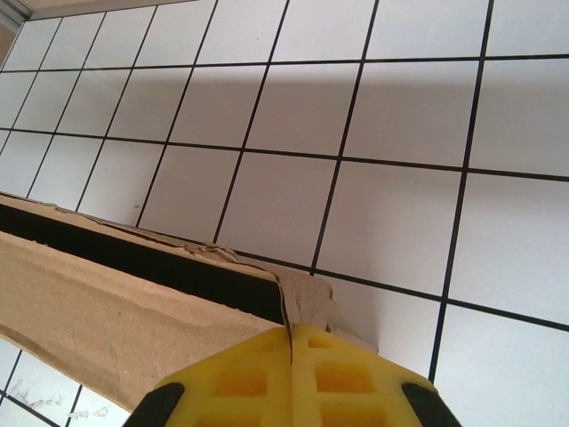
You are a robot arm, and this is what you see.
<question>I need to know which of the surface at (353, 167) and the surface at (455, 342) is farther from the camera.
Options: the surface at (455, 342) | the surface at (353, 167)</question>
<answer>the surface at (353, 167)</answer>
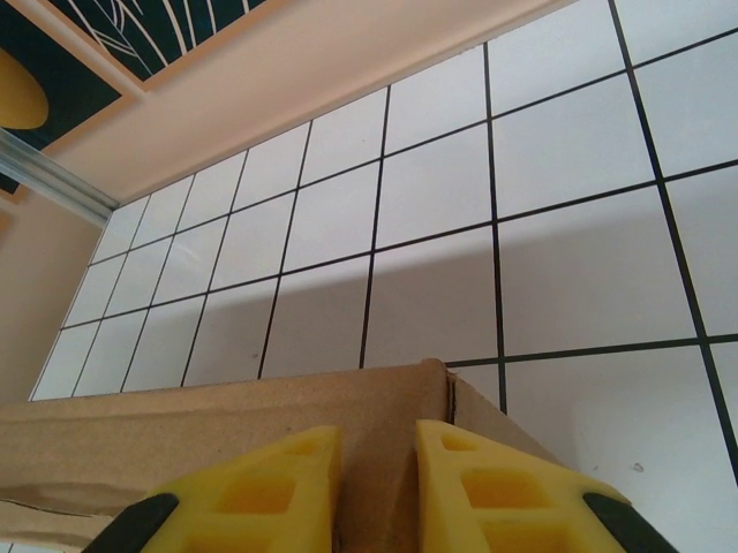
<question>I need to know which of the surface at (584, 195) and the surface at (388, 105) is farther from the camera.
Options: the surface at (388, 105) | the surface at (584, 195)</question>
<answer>the surface at (388, 105)</answer>
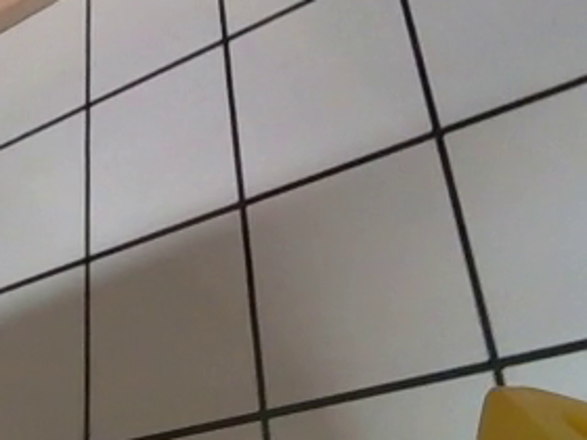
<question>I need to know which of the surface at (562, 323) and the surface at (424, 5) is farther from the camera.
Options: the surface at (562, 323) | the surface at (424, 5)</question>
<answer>the surface at (424, 5)</answer>
